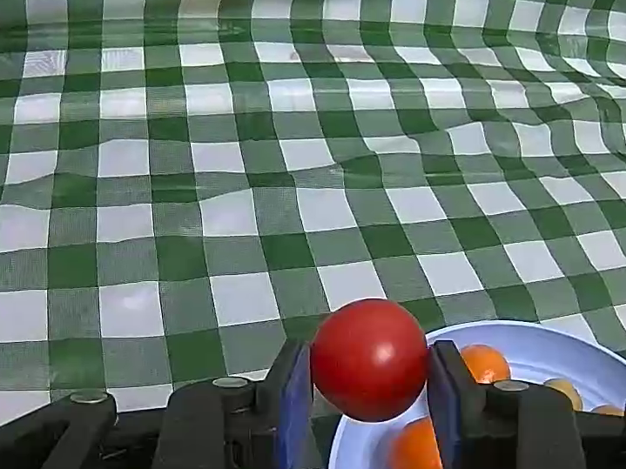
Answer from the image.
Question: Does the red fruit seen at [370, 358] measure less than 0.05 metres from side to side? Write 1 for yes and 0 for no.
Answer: 1

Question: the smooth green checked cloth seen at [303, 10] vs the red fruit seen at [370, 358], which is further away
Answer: The smooth green checked cloth

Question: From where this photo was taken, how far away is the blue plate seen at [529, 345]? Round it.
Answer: 34 centimetres

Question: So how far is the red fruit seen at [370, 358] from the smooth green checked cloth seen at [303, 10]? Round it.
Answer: 44 centimetres

